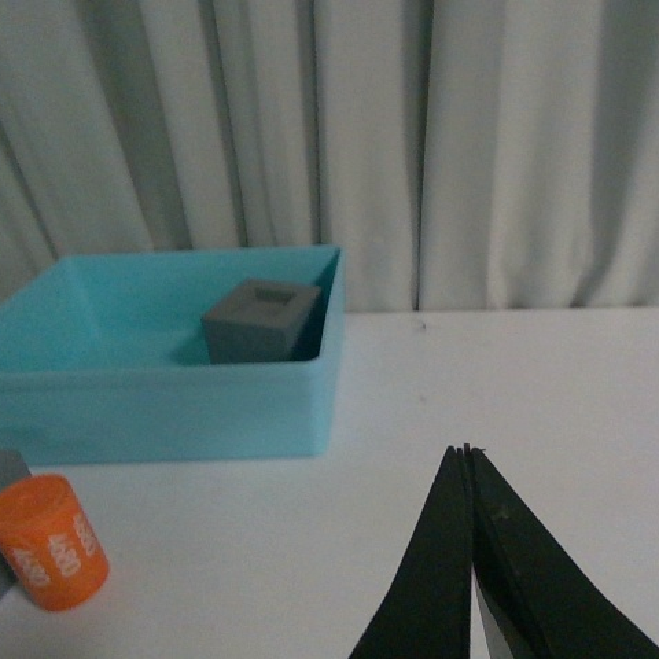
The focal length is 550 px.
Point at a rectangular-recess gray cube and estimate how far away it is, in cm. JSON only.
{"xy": [257, 323], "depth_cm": 50.2}
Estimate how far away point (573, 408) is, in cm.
52.9
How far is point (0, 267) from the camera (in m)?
0.667
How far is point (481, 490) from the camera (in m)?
0.084
